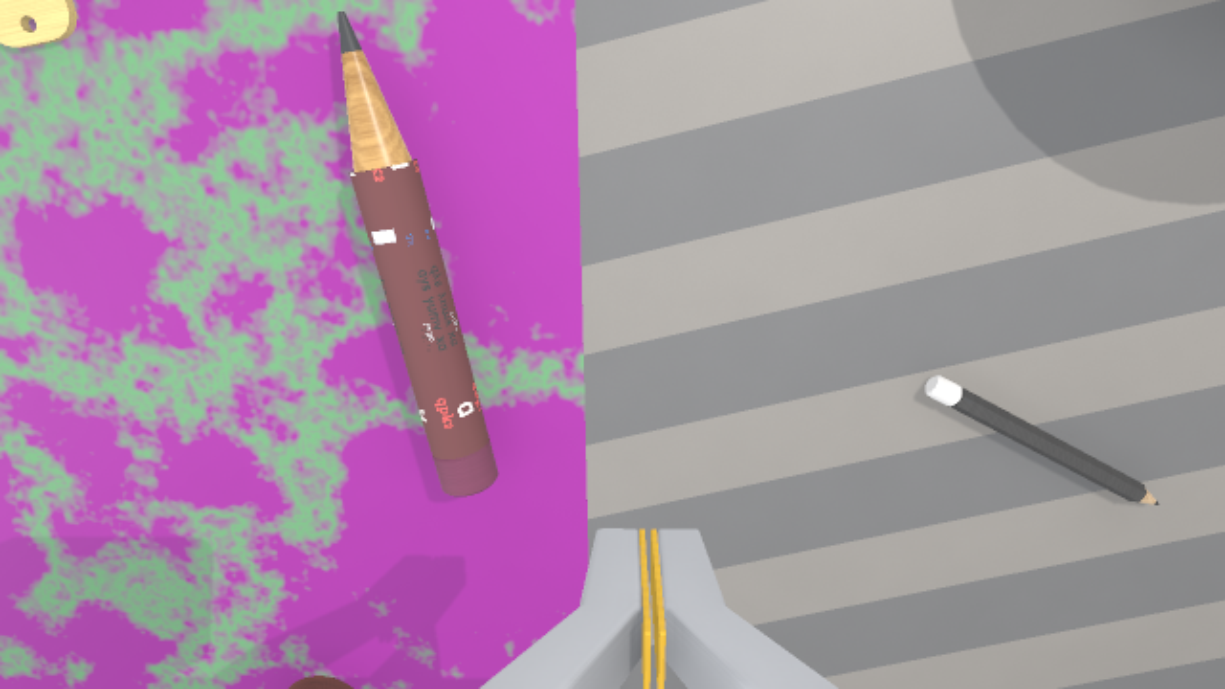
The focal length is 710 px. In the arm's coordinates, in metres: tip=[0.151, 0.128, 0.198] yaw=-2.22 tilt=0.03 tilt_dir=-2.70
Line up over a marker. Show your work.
Marker: at (414, 280)
Where the gripper would land: (626, 350)
Gap right in the image ≈ -0.058 m
Gap up in the image ≈ 0.028 m
Image right, in the arm's axes = (cos(yaw), sin(yaw)) = (cos(-2.22), sin(-2.22)) = (-0.605, -0.797)
Image up, in the arm's axes = (-sin(yaw), cos(yaw)) = (0.797, -0.605)
Move = gap right × image right + gap up × image up = -0.058 × (-0.605, -0.797) + 0.028 × (0.797, -0.605) = (0.057, 0.029) m
Target = tip + move = (0.151, 0.128) + (0.057, 0.029) = (0.208, 0.157) m
Length of the move = √(0.057² + 0.029²) = 0.064 m
Lined up already (within 0.02 m)? 0.064 ≥ 0.02, so no
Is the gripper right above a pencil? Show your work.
Pencil: at (1036, 439)
Where the gripper would land: (626, 350)
Gap right in the image ≈ 0.130 m
Gap up in the image ≈ -0.028 m
Image right, in the arm's axes = (cos(yaw), sin(yaw)) = (cos(-2.22), sin(-2.22)) = (-0.605, -0.797)
Image up, in the arm's axes = (-sin(yaw), cos(yaw)) = (0.797, -0.605)
Move = gap right × image right + gap up × image up = 0.130 × (-0.605, -0.797) + (-0.028) × (0.797, -0.605) = (-0.101, -0.087) m
Target = tip + move = (0.151, 0.128) + (-0.101, -0.087) = (0.050, 0.041) m
Length of the move = √((-0.101)² + (-0.087)²) = 0.133 m
Lined up (within 0.02 m)? 0.133 ≥ 0.02, so no
